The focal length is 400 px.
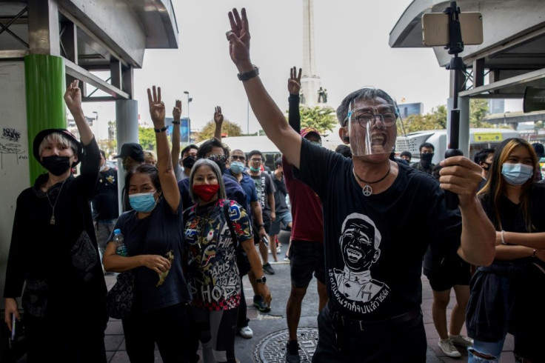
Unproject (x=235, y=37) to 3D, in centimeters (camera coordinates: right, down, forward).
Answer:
(-17, -68, 189)

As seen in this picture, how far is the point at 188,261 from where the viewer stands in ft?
10.2

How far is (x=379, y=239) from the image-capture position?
1.77 meters

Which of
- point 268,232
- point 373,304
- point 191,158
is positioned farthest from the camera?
point 268,232

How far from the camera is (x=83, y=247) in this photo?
271 centimetres

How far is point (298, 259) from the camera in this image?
3.81 m

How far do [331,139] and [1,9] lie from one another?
35348 millimetres

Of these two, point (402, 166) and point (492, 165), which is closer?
point (402, 166)

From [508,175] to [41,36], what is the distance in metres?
4.33

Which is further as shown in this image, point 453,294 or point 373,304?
point 453,294

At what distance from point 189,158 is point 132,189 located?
2.07 metres

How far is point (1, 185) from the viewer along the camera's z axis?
4.02 meters

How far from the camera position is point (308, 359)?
12.2 ft

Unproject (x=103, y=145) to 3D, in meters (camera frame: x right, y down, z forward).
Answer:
(-31.80, -6.75, 74.81)

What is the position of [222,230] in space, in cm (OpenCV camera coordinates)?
(-39, 39, 313)

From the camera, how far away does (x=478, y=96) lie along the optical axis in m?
8.45

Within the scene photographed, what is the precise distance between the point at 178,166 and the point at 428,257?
9.31ft

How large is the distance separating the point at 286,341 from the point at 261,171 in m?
3.66

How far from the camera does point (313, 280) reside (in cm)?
630

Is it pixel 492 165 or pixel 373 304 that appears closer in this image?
pixel 373 304

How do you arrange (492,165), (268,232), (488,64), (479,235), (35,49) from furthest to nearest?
(488,64) → (268,232) → (35,49) → (492,165) → (479,235)

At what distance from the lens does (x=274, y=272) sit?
6.61 meters

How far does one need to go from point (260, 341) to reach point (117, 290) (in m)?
1.95
